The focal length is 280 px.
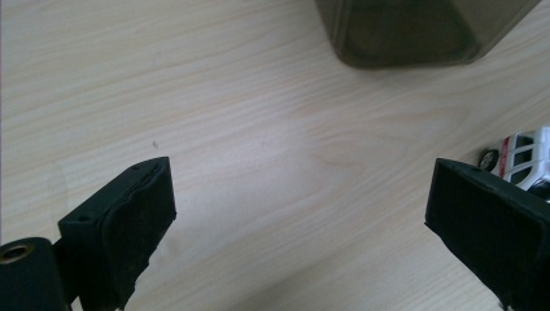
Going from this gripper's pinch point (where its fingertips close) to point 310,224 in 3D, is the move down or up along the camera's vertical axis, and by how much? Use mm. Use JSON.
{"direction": "down", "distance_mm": 32}

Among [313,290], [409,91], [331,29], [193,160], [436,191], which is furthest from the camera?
[331,29]

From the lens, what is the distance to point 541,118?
200mm

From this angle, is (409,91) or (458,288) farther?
(409,91)

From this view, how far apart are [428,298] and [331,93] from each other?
0.14m

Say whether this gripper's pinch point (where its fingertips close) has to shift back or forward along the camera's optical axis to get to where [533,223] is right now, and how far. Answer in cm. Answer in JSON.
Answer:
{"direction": "back", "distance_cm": 5.4}

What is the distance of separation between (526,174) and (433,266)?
0.07 meters

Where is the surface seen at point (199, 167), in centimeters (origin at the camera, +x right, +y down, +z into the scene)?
(-4.7, 0.8, 17.5)

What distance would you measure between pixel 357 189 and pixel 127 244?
0.13m

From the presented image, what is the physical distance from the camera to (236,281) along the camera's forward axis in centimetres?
14.4

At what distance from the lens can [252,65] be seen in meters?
0.22

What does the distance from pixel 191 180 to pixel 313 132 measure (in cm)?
8.4

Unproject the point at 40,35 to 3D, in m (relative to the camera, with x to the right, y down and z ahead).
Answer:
(-0.194, -0.099, 0.231)

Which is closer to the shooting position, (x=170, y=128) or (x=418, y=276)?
(x=418, y=276)

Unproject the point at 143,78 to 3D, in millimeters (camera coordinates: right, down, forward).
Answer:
(-99, -58, 210)

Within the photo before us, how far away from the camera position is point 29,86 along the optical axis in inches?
8.04

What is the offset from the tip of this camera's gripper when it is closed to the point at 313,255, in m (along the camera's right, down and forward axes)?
(0.011, 0.046, 0.037)

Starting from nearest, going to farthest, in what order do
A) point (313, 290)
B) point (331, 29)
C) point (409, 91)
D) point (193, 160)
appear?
1. point (313, 290)
2. point (193, 160)
3. point (409, 91)
4. point (331, 29)

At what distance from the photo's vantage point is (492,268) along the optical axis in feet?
0.23

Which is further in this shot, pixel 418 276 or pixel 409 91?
pixel 409 91

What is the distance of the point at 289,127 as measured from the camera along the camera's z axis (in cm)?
19.1

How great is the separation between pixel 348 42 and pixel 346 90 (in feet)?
0.12

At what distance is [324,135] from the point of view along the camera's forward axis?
18.9 cm

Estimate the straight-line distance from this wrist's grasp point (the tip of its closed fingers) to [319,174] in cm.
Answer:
6.4

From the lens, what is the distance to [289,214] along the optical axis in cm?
16.2

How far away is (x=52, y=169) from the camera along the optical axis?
0.17 m

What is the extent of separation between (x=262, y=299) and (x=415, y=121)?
153mm
